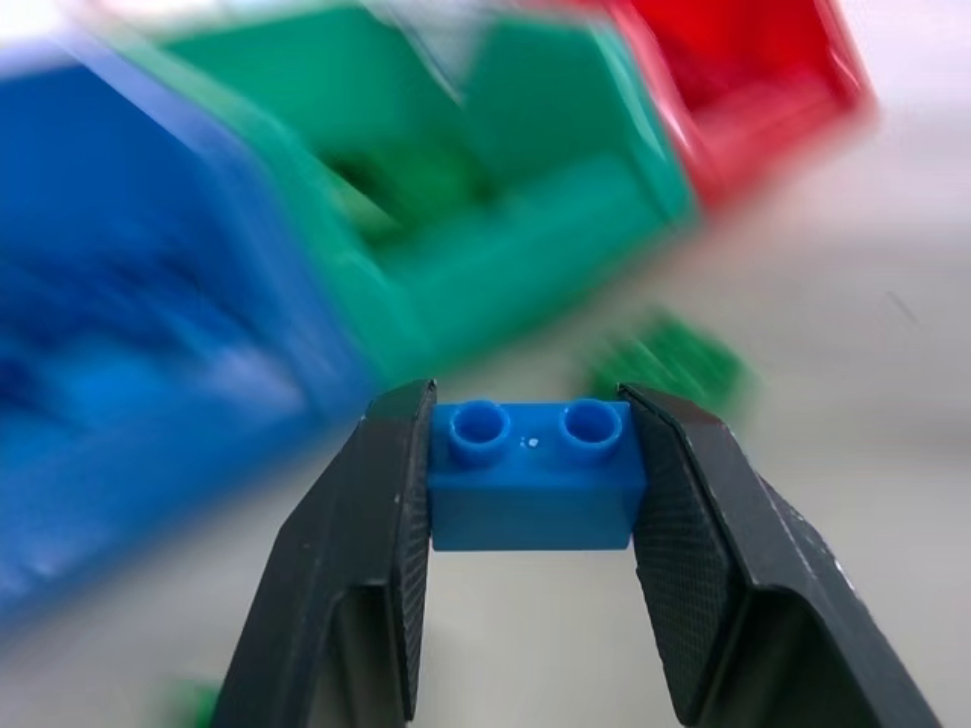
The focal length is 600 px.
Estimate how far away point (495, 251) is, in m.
0.167
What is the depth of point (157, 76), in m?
0.182
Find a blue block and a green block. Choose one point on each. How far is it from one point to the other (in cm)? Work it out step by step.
Blue block: at (524, 476), depth ≈ 8.8 cm
Green block: at (672, 357), depth ≈ 17.6 cm
Difference in the image plane ≈ 5.3 cm
Depth difference = 17.6 - 8.8 = 8.8 cm
Straight-line distance = √(difference in the image plane² + depth difference²) = √(5.3² + 8.8²) = 10.3 cm
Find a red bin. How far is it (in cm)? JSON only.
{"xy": [750, 76], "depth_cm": 28.6}
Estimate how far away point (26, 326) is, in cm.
20.7
